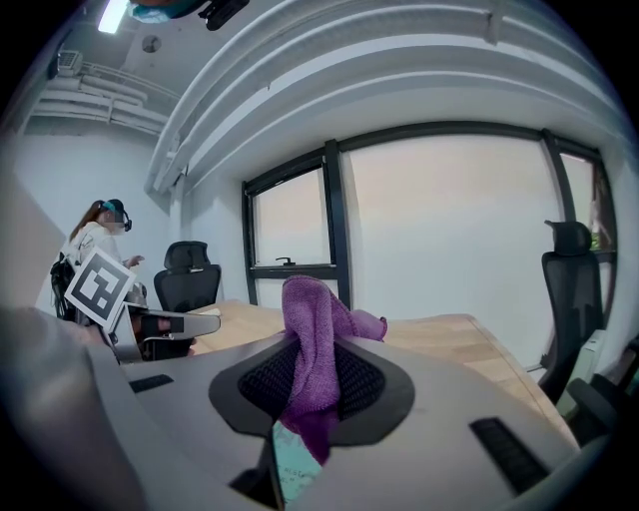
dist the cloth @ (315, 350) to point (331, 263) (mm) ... 865
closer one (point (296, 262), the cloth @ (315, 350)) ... cloth @ (315, 350)
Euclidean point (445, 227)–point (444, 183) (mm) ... 262
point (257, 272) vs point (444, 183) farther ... point (257, 272)
